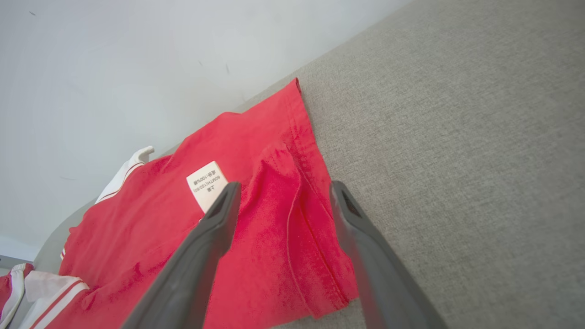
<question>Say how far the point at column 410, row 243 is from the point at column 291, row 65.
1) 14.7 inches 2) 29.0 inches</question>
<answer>1)</answer>
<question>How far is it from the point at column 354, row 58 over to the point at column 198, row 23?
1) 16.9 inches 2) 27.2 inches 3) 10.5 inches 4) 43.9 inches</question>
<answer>3)</answer>
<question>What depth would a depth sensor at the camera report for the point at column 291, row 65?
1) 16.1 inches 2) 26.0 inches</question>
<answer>1)</answer>
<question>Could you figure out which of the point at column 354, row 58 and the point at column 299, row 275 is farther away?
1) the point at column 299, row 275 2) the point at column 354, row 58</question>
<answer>2)</answer>
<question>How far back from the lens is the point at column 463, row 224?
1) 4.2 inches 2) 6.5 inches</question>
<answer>1)</answer>
